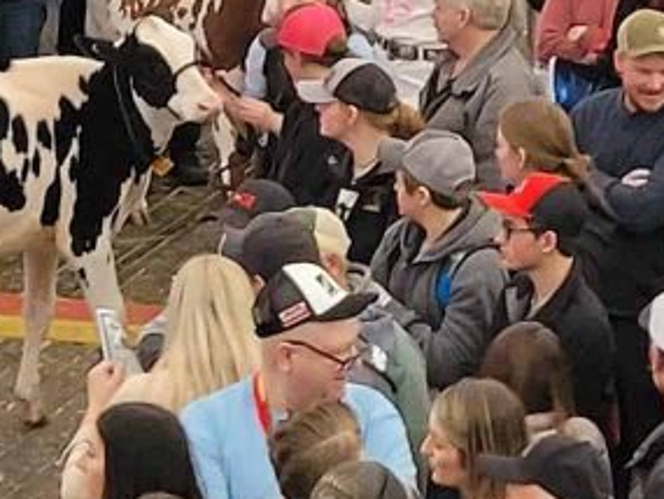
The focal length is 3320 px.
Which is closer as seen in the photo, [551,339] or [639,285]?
[551,339]

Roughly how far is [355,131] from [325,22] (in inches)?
30.0

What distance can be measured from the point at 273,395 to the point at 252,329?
172 mm

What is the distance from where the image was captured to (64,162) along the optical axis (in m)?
11.3

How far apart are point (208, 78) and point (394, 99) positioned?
183cm

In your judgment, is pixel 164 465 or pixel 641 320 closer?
pixel 164 465

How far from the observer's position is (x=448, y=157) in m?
8.87

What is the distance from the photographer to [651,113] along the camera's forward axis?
9.69 metres

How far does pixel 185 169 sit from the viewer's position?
47.6 ft

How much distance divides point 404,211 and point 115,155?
101 inches

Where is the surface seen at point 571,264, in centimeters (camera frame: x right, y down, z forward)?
(62, 4, 860)

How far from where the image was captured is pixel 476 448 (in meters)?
7.12

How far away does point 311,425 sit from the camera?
24.2ft

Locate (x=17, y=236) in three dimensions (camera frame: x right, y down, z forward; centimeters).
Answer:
(-108, -4, 1136)

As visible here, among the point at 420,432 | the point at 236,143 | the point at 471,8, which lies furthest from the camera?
the point at 236,143

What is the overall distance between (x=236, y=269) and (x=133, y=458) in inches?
37.2

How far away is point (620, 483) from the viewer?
9.28 meters

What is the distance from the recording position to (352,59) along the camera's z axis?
10.2 meters

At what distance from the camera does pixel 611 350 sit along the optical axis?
8632mm

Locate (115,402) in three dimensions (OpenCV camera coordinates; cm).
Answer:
(-49, 34, 745)

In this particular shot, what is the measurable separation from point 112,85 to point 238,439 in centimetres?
422

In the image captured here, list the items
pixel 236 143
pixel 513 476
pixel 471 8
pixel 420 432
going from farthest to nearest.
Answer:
pixel 236 143, pixel 471 8, pixel 420 432, pixel 513 476

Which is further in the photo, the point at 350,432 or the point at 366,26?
the point at 366,26
